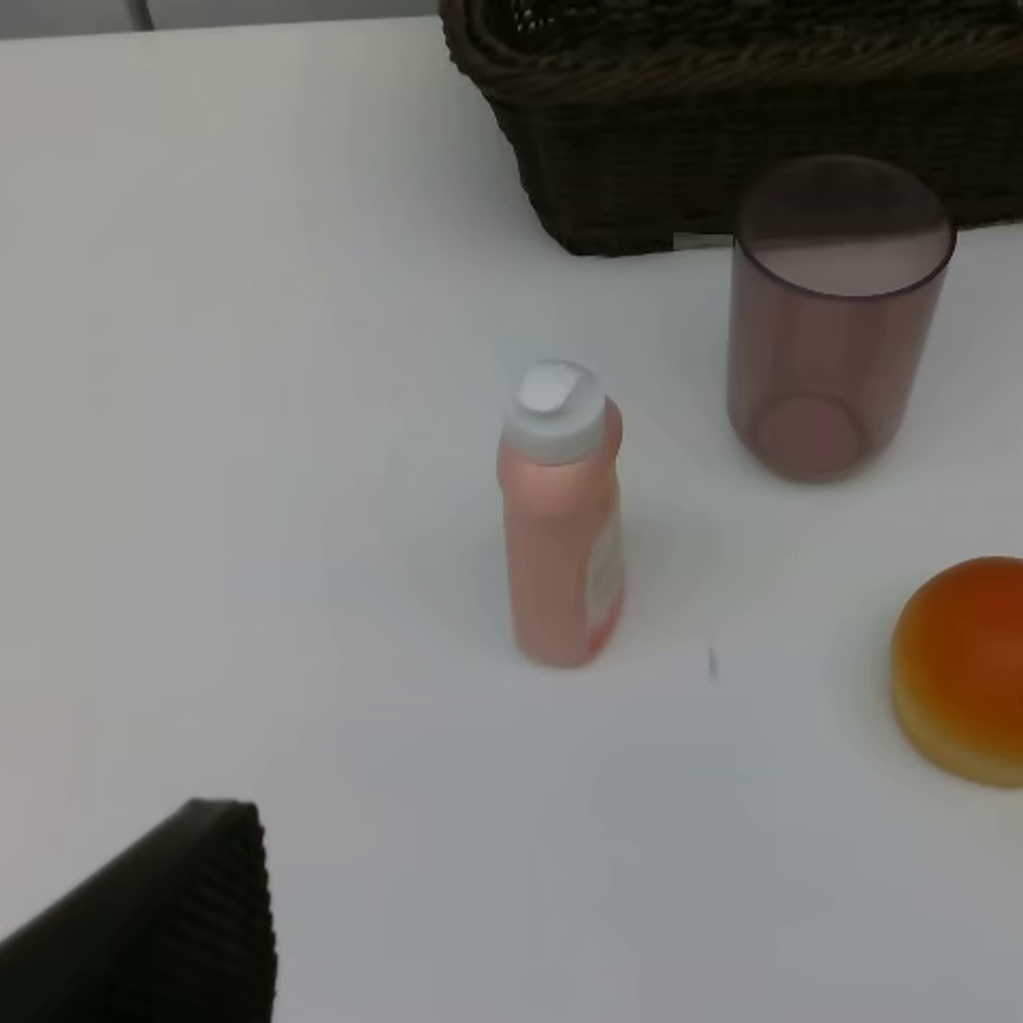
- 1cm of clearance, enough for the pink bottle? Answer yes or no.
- no
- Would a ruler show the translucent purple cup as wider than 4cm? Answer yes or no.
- yes
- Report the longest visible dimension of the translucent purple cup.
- The object referred to as the translucent purple cup is roughly 11.1cm long.
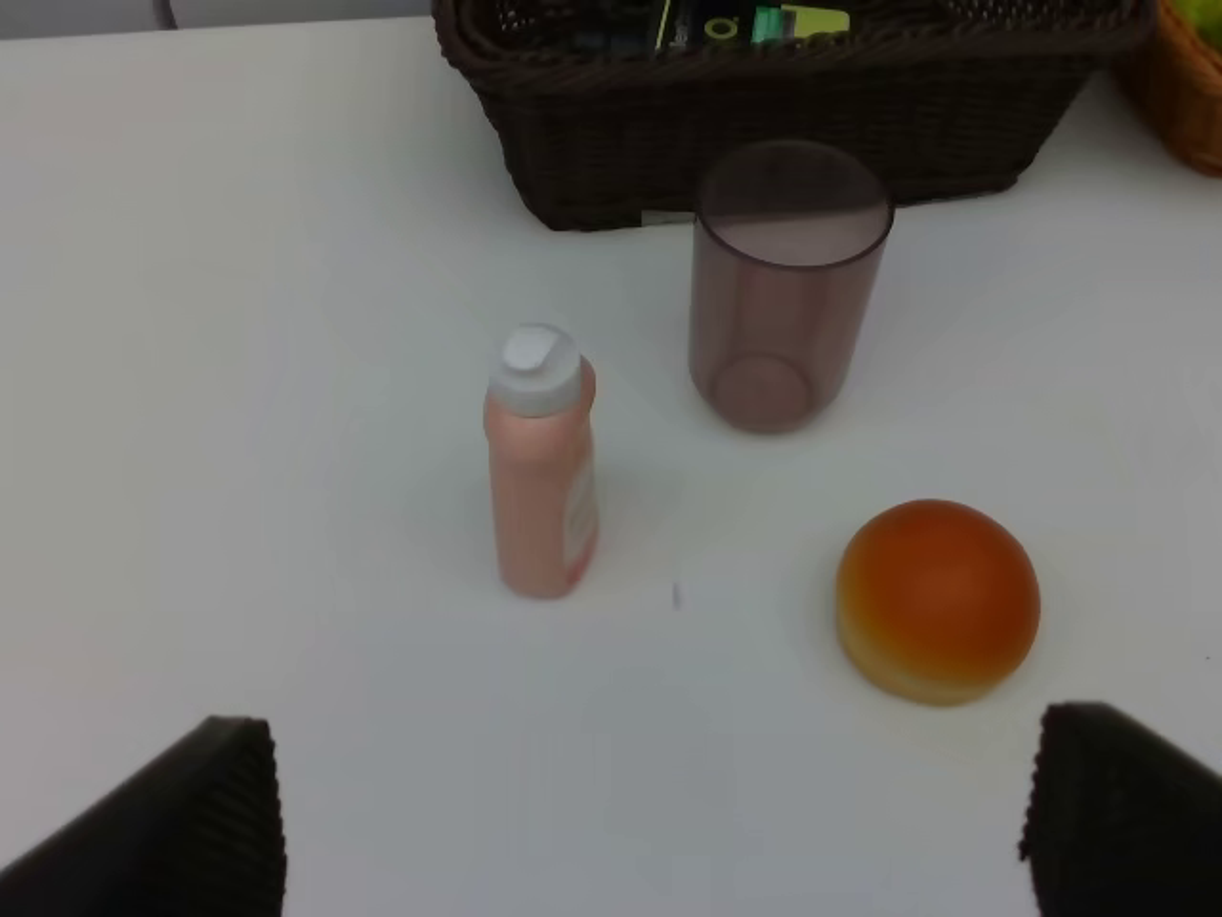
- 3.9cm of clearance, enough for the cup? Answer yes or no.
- no
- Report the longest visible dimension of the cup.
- The object referred to as the cup is roughly 11.2cm long.
